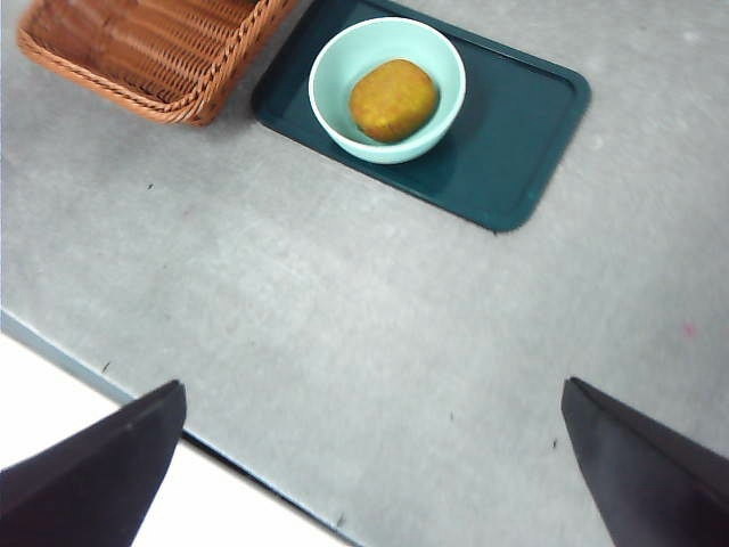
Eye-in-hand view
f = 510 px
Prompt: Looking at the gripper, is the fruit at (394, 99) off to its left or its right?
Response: Right, I think.

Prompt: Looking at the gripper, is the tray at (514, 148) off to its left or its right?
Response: Right, I think.

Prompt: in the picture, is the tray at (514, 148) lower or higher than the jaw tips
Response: The tray at (514, 148) is higher in the picture.

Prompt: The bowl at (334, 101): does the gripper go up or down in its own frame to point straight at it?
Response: You'd move up.

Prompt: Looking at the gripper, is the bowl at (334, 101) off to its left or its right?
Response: Left, I think.

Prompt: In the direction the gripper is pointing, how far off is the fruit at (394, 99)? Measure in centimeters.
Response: 32.2 cm ahead.

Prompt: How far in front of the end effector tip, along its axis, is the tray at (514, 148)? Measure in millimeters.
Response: About 336 mm, forward only.

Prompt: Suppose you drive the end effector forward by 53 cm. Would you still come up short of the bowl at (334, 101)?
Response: nope

